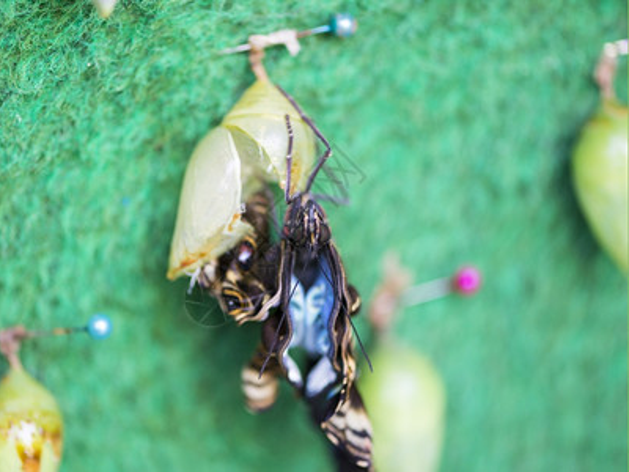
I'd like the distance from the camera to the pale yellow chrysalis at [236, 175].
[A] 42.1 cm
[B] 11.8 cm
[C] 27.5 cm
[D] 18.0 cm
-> D
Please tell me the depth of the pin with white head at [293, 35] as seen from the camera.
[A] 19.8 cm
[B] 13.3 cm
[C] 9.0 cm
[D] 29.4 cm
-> A
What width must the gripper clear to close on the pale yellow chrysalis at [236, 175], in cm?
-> 1.6 cm
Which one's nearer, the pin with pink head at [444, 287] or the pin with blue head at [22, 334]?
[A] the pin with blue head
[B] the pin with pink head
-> A
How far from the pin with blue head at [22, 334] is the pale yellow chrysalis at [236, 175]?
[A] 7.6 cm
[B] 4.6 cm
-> B
